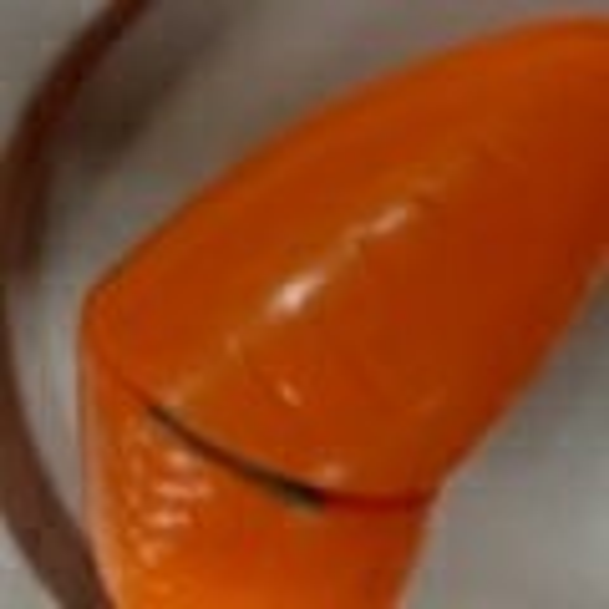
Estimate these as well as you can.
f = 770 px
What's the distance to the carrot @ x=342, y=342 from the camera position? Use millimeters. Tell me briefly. Close to 54 mm.
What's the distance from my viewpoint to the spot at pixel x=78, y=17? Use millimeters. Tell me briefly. It's about 71 mm away.
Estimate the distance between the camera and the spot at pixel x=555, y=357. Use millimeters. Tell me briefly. The camera is 95 mm from the spot at pixel x=555, y=357.
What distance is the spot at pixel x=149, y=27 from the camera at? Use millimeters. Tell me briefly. It's 78 mm away.
